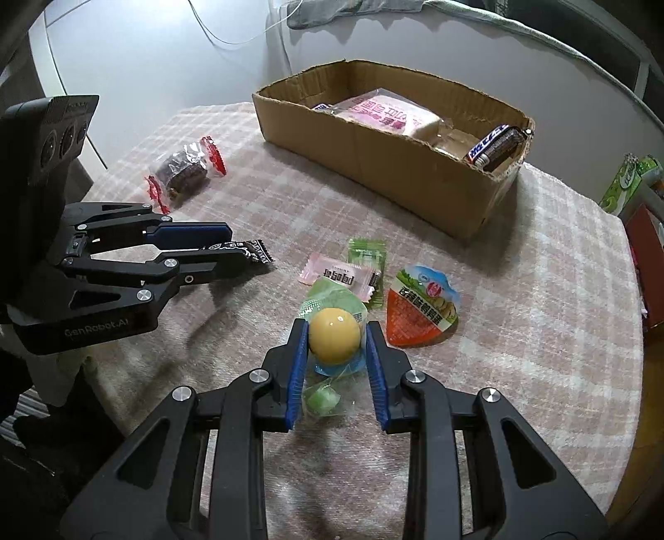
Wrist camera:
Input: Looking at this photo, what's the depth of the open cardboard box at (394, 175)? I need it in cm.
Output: 17.0 centimeters
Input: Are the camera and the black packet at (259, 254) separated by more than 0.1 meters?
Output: yes
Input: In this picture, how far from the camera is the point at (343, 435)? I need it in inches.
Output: 4.3 inches
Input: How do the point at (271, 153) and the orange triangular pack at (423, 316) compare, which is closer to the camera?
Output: the orange triangular pack at (423, 316)
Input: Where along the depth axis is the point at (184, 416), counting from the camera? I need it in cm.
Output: 5.4 centimeters
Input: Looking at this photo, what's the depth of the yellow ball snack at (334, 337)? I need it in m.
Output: 0.111 meters
